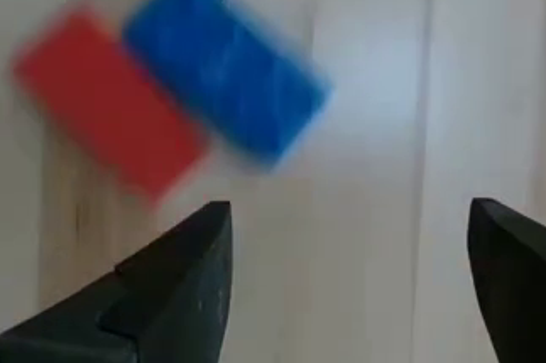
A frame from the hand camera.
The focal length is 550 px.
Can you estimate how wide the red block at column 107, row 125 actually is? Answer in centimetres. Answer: 3.1 cm
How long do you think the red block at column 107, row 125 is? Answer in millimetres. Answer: 61 mm
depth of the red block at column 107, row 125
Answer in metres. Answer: 0.173 m
